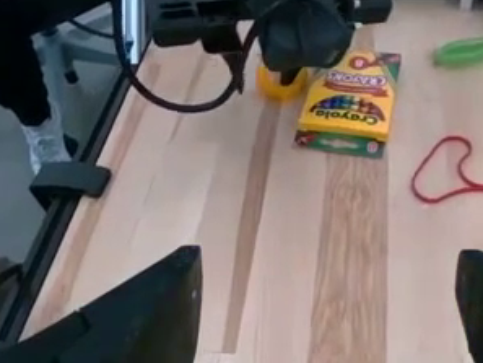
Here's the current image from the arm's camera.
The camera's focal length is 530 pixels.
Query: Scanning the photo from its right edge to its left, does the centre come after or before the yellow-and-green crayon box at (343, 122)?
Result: after
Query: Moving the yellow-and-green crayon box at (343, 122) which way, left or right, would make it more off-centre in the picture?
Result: right
